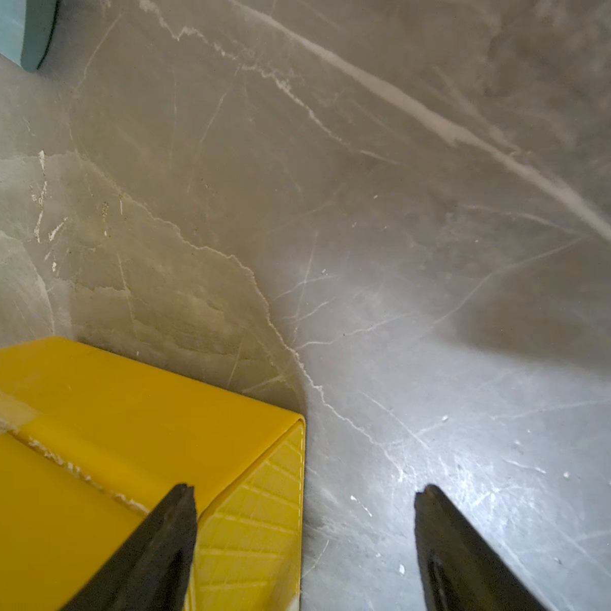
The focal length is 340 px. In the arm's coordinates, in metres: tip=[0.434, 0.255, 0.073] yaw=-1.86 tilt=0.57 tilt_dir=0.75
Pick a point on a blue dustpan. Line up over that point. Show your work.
Blue dustpan: pixel (11, 24)
Going straight down, the gripper lands at: (371, 407)
Gap right in the image ≈ -0.236 m
Gap up in the image ≈ 0.189 m
Image right, in the arm's axes = (cos(yaw), sin(yaw)) = (cos(-1.86), sin(-1.86)) = (-0.285, -0.958)
Image up, in the arm's axes = (-sin(yaw), cos(yaw)) = (0.958, -0.285)
Move = gap right × image right + gap up × image up = -0.236 × (-0.285, -0.958) + 0.189 × (0.958, -0.285) = (0.248, 0.172) m
Goal = tip + move = (0.434, 0.255) + (0.248, 0.172) = (0.682, 0.427) m
Length of the move = √(0.248² + 0.172²) = 0.302 m
Lined up before the move (within 0.02 m)? 0.302 ≥ 0.02, so no
